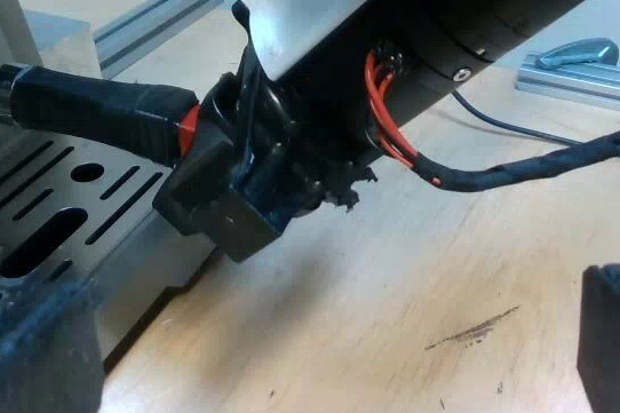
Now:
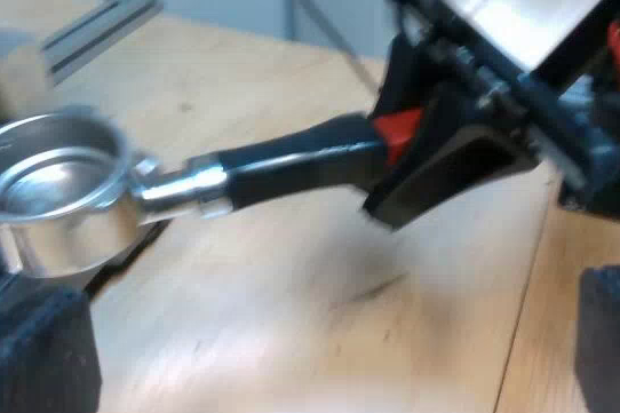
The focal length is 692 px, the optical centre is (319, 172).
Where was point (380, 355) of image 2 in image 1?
[493, 411]
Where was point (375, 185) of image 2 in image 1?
moved
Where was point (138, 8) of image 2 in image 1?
[197, 0]
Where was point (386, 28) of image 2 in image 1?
hidden
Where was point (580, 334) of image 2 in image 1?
on the gripper
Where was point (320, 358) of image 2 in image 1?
[420, 412]
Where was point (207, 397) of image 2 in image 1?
out of view
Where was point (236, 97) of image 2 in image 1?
hidden
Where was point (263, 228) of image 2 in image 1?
[342, 247]
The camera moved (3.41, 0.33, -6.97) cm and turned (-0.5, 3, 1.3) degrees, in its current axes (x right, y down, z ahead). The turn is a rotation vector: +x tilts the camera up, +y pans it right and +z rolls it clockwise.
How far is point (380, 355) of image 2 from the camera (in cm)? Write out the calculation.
Same point in image 1: (493, 411)
Lens distortion: small
Without the rotation = (493, 411) rotated by (0.5, -3, -1.3) degrees = (460, 398)
Parallax in x = 460 - 380 = 80 px
Pixels from centre = 460 - 319 = 141 px
Depth = (focal length * move right - pixels from centre * move ahead) / parallax = (692 * 3.41 - 141 * (-6.97)) / 80 = (2359.72 - (-982.77)) / 80 = 3342.49 / 80 = 41.8 cm
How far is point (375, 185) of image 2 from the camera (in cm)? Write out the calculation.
Same point in image 1: it moved, so can't triangulate
Depth by eye ≈ 29.4 cm
